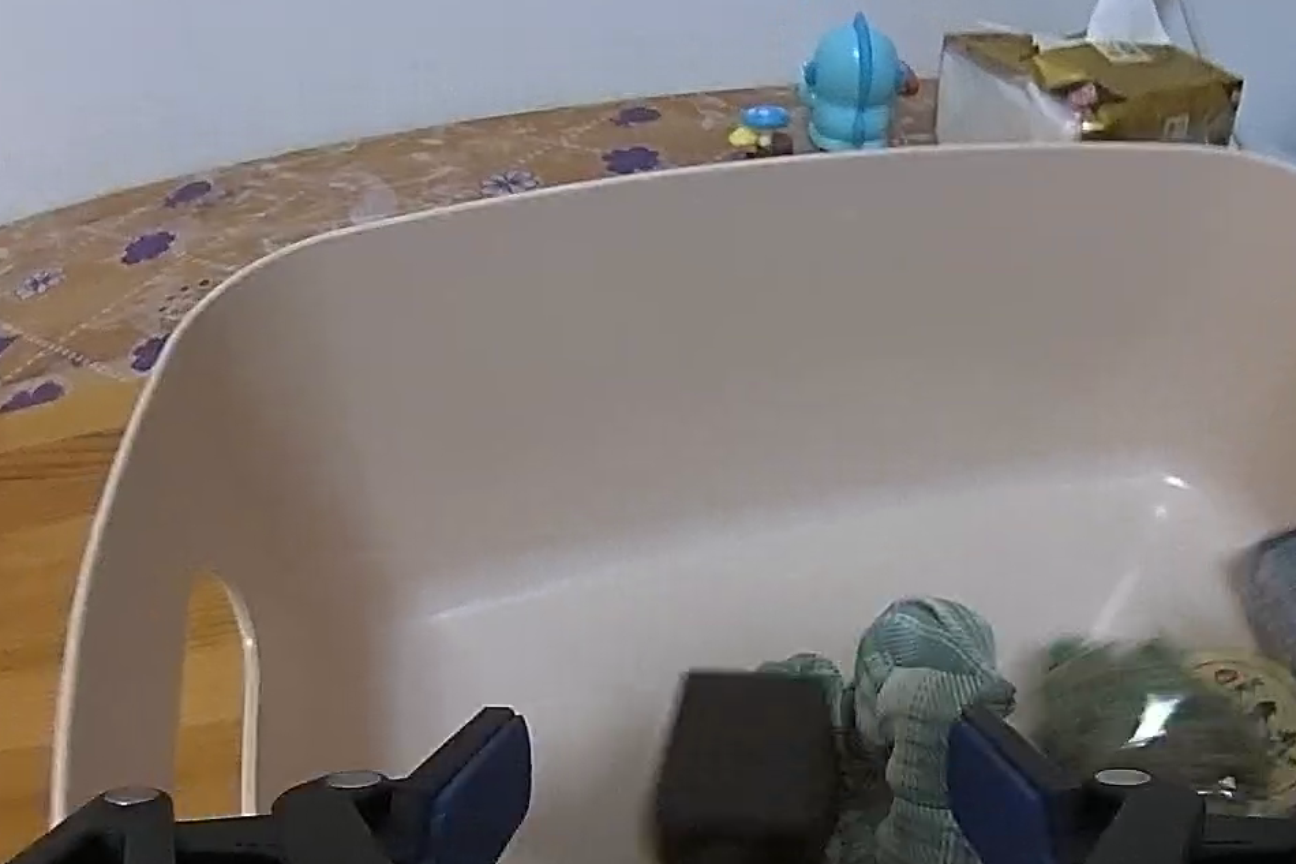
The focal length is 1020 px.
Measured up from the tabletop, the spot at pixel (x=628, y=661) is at 0.00 metres.
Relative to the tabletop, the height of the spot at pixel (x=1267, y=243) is 0.10 metres.
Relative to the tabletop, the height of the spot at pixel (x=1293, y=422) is 0.05 metres.
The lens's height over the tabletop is 0.22 metres.
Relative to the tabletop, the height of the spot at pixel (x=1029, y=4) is 0.05 metres.
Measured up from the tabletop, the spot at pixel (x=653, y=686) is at 0.00 metres.
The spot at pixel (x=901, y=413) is 0.04 metres above the tabletop.
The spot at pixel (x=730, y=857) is 0.05 metres above the tabletop.
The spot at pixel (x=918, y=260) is 0.09 metres above the tabletop.
